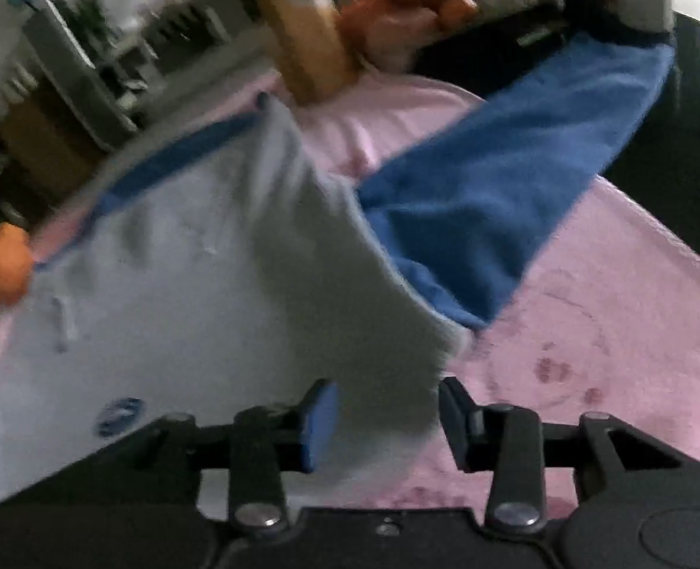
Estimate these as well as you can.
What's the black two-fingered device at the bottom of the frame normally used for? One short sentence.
It's used to grasp and hold objects.

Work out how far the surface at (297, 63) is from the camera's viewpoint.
415 mm.

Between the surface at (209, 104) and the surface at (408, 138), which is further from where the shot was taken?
The surface at (209, 104).

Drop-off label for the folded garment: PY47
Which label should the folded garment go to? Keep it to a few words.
Label PY47

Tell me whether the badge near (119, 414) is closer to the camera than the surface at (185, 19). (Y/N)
Y.

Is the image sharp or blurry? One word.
Blurry

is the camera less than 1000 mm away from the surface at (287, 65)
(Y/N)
Y.

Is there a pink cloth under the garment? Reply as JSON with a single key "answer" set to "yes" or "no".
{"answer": "yes"}

